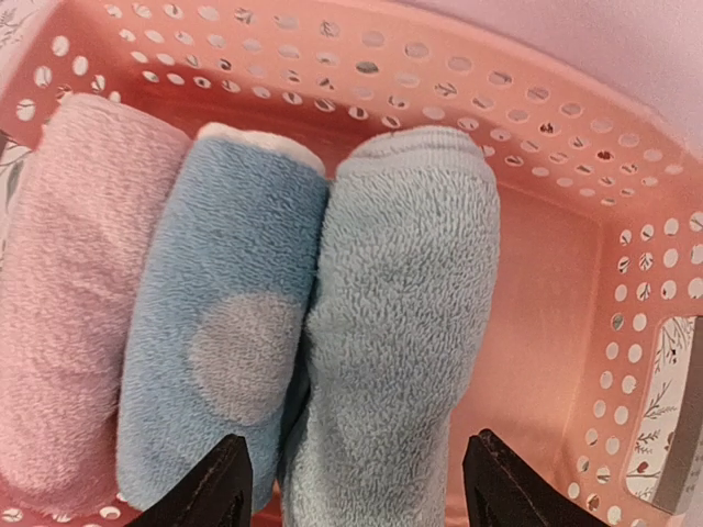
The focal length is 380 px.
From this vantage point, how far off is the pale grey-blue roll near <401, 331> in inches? 4.0
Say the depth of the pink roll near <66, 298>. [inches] 4.0
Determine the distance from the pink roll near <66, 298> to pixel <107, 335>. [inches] 0.8
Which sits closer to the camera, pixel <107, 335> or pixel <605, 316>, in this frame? pixel <107, 335>
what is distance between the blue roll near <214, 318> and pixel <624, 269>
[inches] 7.3
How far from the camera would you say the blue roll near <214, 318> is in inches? 4.2
